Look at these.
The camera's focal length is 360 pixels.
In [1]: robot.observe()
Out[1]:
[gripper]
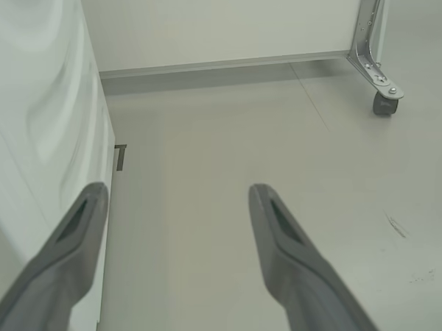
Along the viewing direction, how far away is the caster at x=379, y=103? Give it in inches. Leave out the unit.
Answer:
30.9
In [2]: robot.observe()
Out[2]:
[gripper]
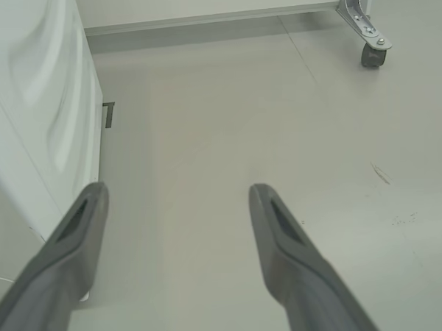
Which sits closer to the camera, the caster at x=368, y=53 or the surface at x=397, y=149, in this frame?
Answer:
surface at x=397, y=149
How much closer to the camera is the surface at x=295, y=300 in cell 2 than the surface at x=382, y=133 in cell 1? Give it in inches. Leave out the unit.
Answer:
26.5
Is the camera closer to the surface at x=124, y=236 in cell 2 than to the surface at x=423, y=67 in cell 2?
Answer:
Yes
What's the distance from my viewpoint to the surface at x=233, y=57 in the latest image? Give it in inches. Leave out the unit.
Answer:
32.3
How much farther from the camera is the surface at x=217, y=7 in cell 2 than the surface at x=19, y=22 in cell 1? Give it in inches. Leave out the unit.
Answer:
20.1
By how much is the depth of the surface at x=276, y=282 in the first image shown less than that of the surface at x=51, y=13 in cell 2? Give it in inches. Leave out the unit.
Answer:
12.7
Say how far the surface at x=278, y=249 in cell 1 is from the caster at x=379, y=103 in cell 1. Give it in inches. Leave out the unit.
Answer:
30.5
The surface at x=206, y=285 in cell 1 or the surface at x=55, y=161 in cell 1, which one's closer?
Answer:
surface at x=55, y=161 in cell 1
